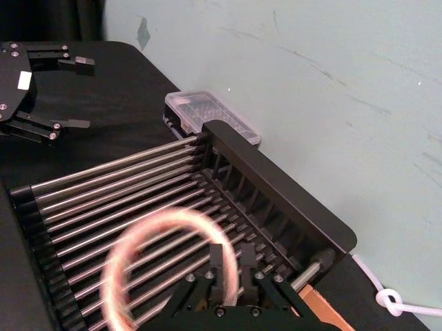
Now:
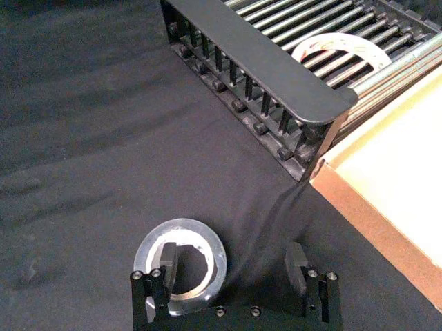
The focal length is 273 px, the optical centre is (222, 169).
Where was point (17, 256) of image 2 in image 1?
out of view
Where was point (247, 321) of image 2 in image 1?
on the gripper
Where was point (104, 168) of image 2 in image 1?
out of view
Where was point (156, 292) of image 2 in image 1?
on the gripper
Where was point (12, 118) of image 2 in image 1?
out of view
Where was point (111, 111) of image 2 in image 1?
out of view
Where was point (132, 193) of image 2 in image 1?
out of view
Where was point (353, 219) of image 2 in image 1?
out of view
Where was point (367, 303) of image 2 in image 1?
out of view
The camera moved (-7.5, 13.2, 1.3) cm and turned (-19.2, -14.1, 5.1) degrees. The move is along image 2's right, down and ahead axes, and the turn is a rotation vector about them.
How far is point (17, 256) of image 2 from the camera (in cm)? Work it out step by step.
Same point in image 1: out of view, so can't triangulate
Depth ≈ 20.2 cm
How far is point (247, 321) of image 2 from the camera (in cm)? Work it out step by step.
Same point in image 1: it moves with the camera, so can't triangulate
Depth ≈ 11.3 cm
